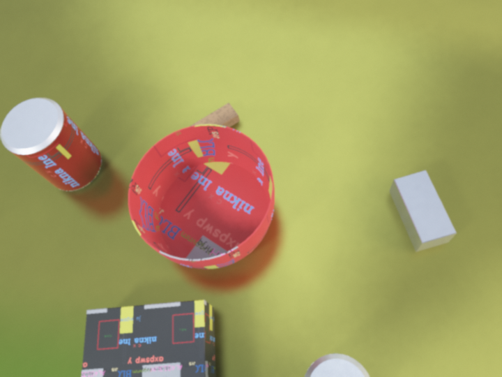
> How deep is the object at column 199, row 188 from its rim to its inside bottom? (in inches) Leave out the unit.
2.8
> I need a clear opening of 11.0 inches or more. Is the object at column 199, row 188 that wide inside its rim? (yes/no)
No
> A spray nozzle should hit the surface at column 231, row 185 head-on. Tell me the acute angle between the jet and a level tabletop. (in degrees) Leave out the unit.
90
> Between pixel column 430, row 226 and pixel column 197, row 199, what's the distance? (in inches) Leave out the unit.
10.6
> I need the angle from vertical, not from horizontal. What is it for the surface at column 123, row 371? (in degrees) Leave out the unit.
90
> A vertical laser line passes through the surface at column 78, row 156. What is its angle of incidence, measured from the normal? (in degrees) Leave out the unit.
90
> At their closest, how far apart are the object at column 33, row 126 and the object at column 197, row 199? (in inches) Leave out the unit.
3.5
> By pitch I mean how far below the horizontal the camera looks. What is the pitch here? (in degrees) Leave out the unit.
65
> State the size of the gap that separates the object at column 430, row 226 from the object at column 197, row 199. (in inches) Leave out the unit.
5.3
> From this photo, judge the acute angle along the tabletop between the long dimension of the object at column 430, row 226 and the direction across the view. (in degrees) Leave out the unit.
75
